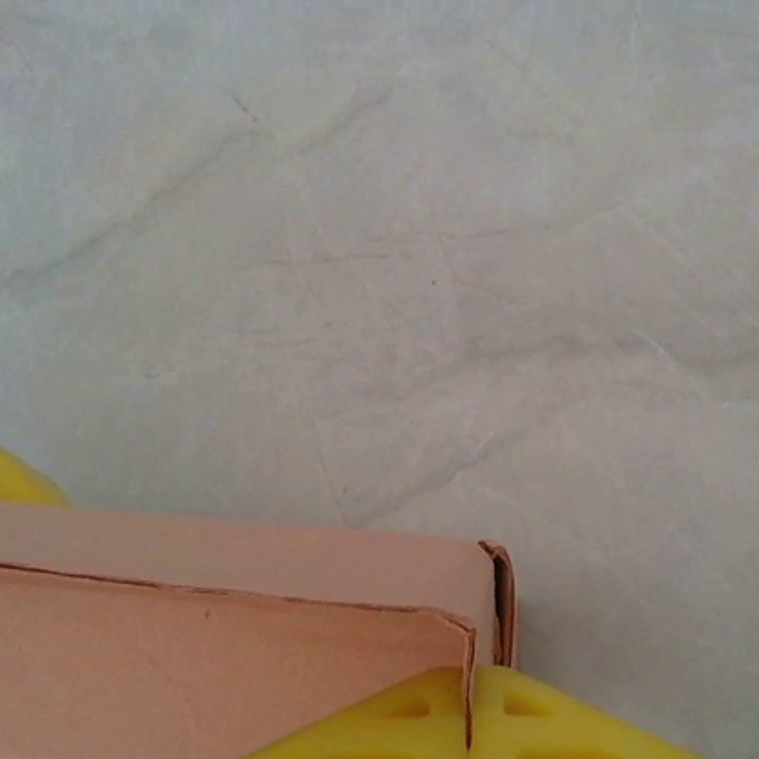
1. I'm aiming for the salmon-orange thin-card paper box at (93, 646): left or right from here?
Pretty sure it's left.
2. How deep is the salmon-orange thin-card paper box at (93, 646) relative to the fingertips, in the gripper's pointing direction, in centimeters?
About 0.8 centimeters along the axis.
